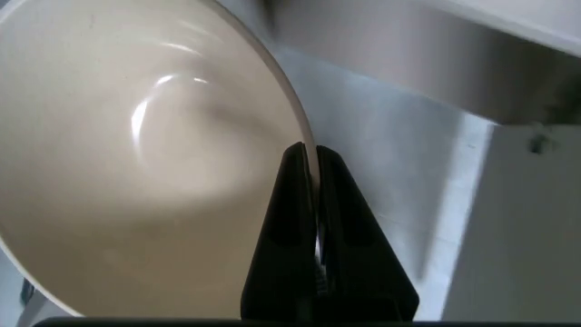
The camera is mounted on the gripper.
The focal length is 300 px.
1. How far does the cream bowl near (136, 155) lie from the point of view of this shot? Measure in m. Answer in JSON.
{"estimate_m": 0.183}
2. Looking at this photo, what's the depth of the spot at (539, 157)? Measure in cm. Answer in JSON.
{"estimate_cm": 38.7}
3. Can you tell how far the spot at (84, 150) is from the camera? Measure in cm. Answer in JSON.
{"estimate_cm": 17.2}
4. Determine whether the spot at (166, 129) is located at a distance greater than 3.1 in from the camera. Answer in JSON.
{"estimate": true}
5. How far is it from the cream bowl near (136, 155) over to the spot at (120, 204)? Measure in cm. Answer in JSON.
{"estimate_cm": 3.2}
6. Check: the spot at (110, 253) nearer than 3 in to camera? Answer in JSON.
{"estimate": false}
